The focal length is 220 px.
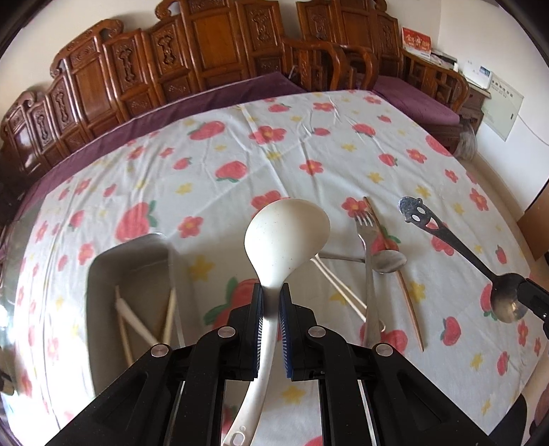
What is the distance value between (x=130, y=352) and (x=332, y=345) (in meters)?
0.233

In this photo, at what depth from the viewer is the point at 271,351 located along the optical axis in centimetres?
11.1

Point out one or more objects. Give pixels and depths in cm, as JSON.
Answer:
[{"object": "white ladle", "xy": [284, 239], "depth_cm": 11.5}, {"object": "tray", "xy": [130, 253], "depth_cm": 20.9}]

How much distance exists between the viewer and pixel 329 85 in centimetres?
63.6

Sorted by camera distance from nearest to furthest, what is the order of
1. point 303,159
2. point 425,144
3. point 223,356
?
1. point 223,356
2. point 303,159
3. point 425,144

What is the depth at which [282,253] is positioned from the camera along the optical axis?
11.3 centimetres

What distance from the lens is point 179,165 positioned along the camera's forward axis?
35.2cm

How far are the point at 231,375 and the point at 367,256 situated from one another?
0.657 feet

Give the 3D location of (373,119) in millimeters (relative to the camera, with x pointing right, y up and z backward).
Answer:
(222, 235, -415)

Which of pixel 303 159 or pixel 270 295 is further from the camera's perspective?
pixel 303 159

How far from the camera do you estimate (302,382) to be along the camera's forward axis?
158 mm

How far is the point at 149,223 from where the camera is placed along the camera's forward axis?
0.279 metres

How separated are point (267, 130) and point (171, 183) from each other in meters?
0.204

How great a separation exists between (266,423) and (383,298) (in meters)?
0.172

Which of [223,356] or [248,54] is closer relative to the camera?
[223,356]

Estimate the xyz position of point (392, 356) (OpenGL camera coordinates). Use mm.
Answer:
(42, -46, -57)

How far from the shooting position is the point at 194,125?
44.1 cm

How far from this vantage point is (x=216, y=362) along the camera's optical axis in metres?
0.060
